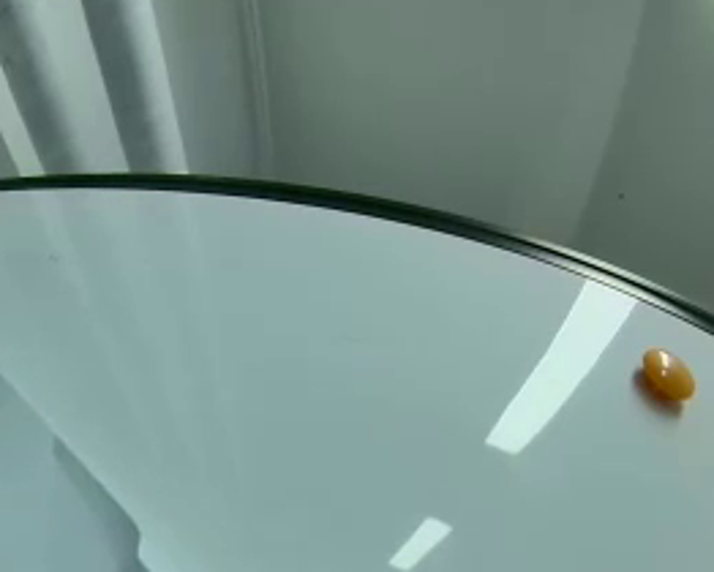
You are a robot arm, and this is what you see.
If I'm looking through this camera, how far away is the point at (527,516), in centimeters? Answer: around 12.6 cm
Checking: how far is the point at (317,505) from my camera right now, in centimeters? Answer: around 11.9 cm
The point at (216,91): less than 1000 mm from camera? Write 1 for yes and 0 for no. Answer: 0
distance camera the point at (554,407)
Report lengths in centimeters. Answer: around 16.6 cm
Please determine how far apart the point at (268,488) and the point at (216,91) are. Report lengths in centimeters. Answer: around 165.8 cm
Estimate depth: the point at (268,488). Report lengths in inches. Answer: around 4.8 in
